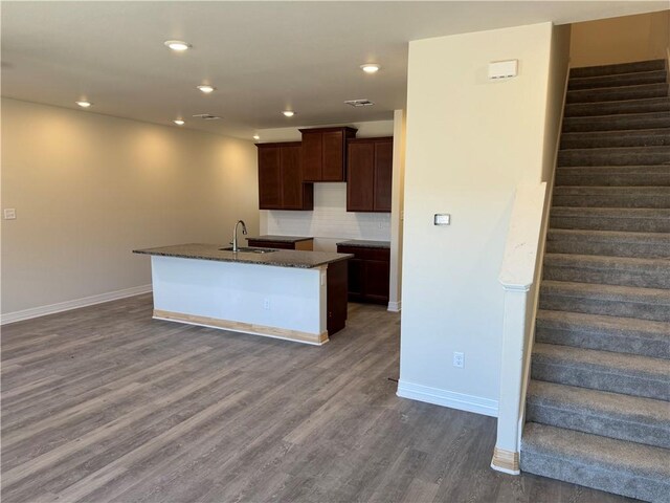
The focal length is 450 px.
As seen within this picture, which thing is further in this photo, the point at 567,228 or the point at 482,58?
the point at 567,228

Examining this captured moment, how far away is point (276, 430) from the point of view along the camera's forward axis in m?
2.91

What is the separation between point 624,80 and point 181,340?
5829 mm

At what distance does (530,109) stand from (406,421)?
2179mm

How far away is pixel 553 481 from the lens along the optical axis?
7.86 feet

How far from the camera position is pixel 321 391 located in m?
3.50

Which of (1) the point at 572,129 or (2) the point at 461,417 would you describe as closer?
(2) the point at 461,417

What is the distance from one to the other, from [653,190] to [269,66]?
11.1 ft

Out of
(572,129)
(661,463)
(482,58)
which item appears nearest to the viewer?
(661,463)

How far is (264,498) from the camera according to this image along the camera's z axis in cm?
226

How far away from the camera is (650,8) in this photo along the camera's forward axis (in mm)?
2514

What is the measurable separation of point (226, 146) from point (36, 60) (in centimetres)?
467

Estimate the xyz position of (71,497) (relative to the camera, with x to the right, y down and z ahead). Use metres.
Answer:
(-1.32, 1.23, 2.25)

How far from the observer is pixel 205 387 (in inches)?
140

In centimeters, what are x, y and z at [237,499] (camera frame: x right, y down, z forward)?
(-49, 124, 225)

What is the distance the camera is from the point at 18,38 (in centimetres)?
304

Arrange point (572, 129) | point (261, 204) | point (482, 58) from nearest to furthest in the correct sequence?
1. point (482, 58)
2. point (572, 129)
3. point (261, 204)

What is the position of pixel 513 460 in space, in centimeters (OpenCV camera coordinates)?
(98, 115, 248)

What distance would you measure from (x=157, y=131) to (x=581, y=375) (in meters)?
6.45

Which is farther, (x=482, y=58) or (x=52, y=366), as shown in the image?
(x=52, y=366)

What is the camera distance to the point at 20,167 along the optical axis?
17.2 feet

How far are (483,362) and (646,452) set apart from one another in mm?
1007

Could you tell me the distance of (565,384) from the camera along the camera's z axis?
9.15 feet
